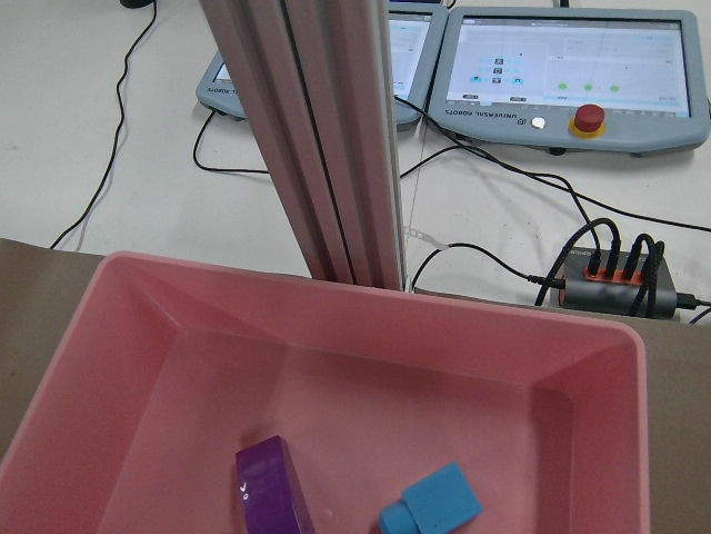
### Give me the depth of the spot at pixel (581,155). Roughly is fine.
58 cm.

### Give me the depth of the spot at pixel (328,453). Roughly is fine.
35 cm.

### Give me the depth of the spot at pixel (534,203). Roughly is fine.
56 cm.

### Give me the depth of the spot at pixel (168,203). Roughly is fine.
63 cm.

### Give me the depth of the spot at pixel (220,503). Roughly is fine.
34 cm.

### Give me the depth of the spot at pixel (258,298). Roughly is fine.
34 cm.

